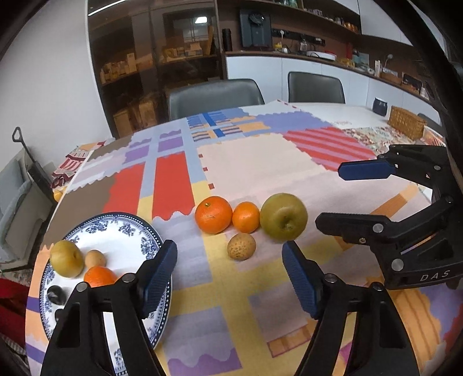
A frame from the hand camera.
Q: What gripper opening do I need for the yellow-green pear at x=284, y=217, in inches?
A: 1.8 inches.
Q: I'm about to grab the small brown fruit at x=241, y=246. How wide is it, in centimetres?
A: 2.7 centimetres.
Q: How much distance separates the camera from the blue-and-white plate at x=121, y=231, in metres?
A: 0.194 metres.
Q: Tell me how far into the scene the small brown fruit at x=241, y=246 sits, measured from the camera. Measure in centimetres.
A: 15.7 centimetres.
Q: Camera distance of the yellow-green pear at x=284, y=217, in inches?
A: 6.1 inches.
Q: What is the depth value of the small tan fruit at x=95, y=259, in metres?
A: 0.147 metres.
